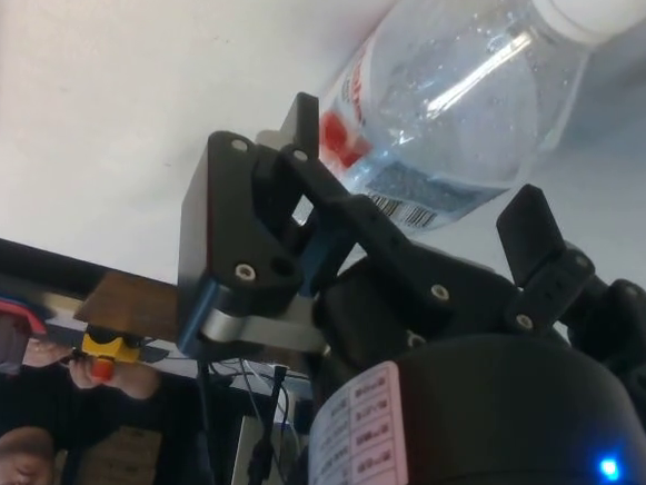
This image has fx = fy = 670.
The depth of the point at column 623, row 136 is 0.293 metres.
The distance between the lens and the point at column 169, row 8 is 0.264 metres.
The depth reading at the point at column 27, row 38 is 0.301 metres.
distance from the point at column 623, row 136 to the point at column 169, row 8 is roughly 0.196 metres
